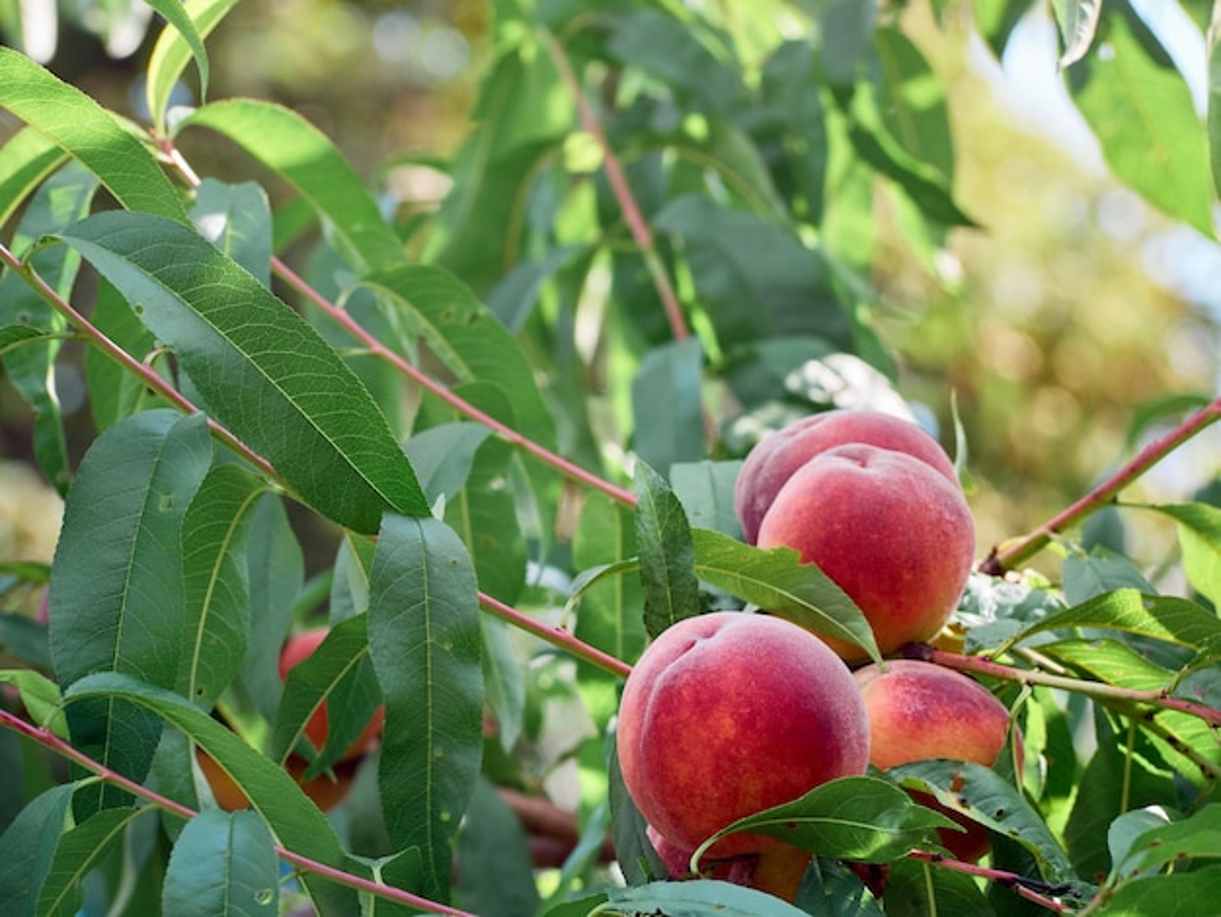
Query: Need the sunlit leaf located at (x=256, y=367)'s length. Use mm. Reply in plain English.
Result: 126 millimeters.
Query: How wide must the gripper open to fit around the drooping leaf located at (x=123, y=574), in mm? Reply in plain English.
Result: Around 37 millimeters across.
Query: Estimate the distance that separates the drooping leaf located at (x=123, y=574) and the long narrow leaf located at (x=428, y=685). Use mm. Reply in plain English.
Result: It's about 92 millimeters.
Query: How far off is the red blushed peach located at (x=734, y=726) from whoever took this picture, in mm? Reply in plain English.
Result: Estimated at 622 millimeters.
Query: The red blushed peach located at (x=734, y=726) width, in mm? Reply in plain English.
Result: Just about 68 millimeters.
